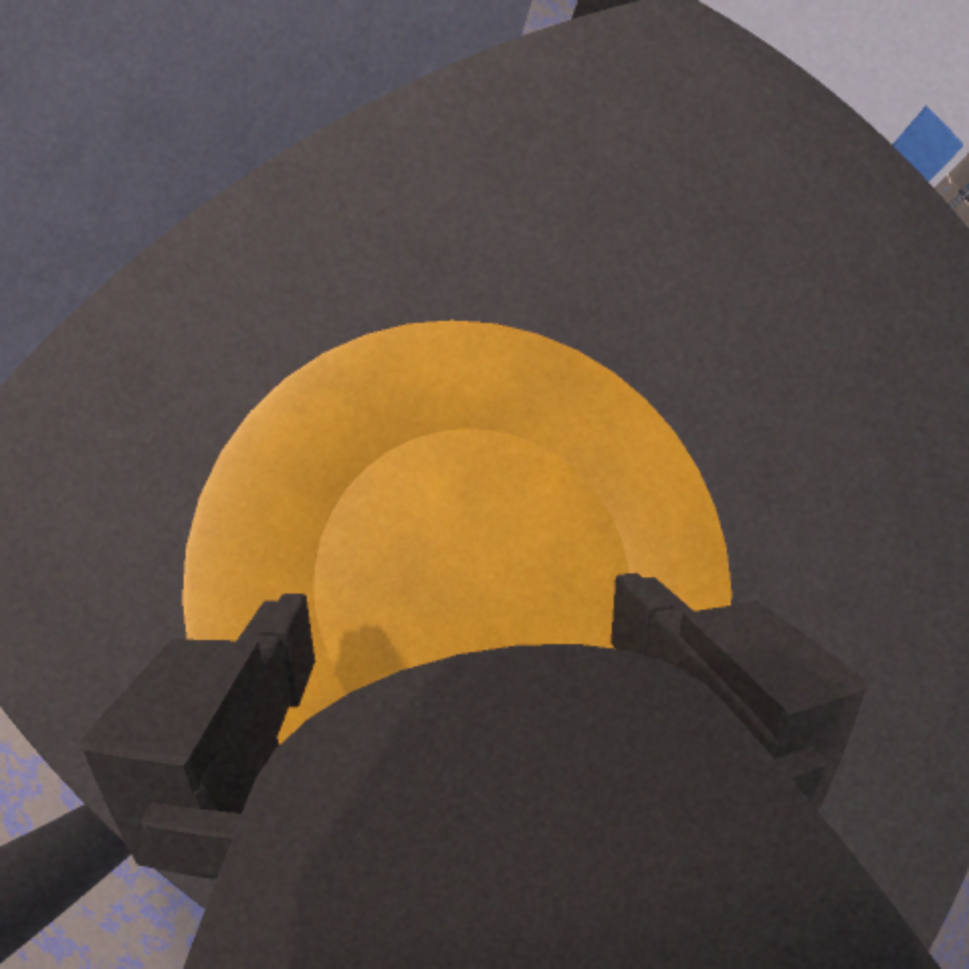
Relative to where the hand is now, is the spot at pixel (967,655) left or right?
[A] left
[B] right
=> B
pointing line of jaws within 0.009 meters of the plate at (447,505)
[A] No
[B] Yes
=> A
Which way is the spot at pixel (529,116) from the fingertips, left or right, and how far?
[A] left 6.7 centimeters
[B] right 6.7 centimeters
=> B
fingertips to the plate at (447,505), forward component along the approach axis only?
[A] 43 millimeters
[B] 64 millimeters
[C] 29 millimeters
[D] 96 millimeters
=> B
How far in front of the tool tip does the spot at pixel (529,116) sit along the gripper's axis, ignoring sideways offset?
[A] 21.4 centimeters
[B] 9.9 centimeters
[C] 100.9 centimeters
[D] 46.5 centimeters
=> A
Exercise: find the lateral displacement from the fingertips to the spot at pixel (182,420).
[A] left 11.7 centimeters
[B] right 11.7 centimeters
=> A
